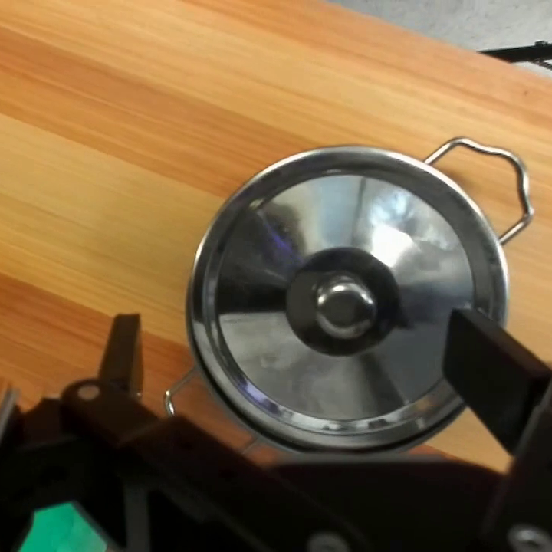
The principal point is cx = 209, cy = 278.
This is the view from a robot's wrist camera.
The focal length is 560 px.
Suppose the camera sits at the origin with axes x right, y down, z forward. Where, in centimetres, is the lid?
5.2, -1.1, 20.1
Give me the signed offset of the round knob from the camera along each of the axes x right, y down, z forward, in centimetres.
5.0, 0.7, 20.3
